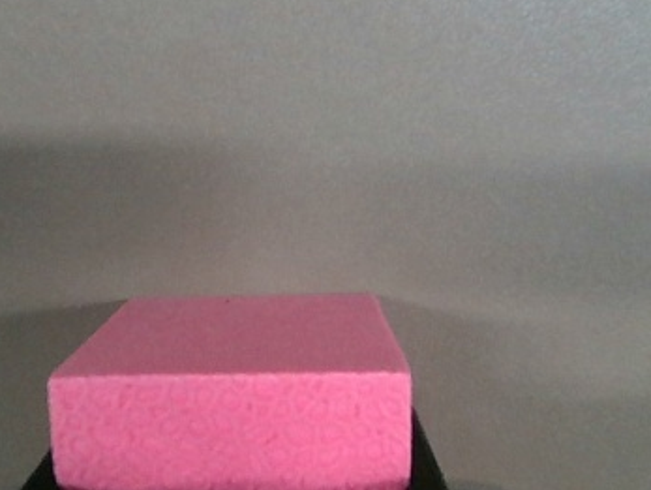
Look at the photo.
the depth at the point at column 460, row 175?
It's roughly 17.3 centimeters from the lens.
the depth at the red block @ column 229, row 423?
It's roughly 12.7 centimeters from the lens.
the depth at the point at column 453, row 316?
It's roughly 18.1 centimeters from the lens.
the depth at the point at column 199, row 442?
It's roughly 12.8 centimeters from the lens.
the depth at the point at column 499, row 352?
It's roughly 18.4 centimeters from the lens.
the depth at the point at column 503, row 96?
It's roughly 16.9 centimeters from the lens.
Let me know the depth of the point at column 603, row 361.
About 18.6 centimeters.
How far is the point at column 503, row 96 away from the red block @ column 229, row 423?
About 9.7 centimeters apart.
